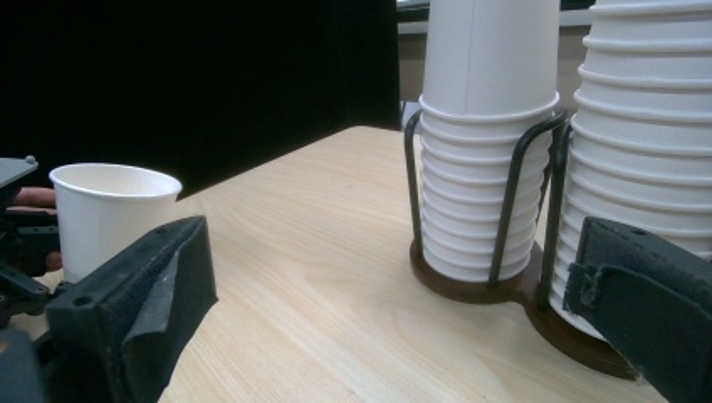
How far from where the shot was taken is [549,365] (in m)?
0.223

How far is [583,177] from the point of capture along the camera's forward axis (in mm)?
192

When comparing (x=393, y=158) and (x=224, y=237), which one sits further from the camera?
(x=393, y=158)

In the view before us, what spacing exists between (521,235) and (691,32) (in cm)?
14.7

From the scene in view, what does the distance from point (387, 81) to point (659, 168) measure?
1343 mm

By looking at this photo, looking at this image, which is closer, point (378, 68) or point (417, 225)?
point (417, 225)

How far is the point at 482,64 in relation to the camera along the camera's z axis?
0.665 ft

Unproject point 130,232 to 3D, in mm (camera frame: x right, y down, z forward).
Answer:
(-168, 23, 272)

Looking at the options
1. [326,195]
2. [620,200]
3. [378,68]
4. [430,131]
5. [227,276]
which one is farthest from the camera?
[378,68]

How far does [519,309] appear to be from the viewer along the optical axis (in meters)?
0.263

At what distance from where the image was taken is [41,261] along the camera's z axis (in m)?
0.297

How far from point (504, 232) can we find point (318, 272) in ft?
0.528

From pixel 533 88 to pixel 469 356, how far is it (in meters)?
0.169

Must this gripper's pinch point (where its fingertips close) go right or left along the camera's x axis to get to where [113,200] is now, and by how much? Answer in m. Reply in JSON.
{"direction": "left", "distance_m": 0.182}

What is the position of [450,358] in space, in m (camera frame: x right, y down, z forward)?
(0.062, 0.101, 0.235)

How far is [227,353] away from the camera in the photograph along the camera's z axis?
0.848ft

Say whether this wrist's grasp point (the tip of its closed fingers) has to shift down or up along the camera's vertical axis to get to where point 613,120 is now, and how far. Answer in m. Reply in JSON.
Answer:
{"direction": "up", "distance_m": 0.045}

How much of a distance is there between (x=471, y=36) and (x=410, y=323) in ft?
0.629

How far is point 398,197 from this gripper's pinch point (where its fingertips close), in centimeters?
32.0

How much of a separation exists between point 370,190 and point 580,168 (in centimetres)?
27.5

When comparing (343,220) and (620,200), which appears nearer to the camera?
(620,200)

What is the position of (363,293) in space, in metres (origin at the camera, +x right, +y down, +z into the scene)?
(0.007, 0.074, 0.296)

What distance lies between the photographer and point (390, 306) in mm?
280

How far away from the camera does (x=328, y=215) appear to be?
406 mm

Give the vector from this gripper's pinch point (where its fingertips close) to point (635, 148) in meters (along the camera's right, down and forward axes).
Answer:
(0.118, -0.030, 0.052)

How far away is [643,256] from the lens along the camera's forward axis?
72 millimetres

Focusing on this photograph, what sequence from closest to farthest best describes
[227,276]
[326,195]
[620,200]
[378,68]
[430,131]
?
1. [620,200]
2. [430,131]
3. [227,276]
4. [326,195]
5. [378,68]
